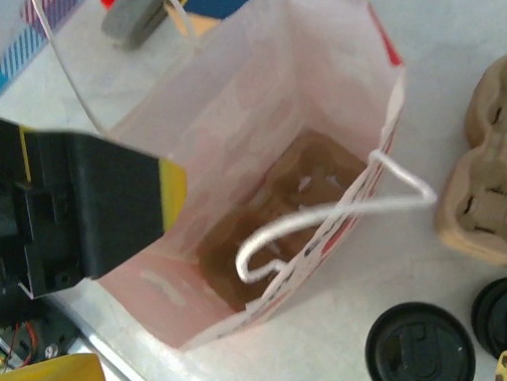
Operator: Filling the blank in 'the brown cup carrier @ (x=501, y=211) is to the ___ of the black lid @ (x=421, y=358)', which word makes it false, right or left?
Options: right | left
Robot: left
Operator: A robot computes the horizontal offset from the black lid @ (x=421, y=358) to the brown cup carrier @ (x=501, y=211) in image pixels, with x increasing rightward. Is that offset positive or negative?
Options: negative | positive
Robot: positive
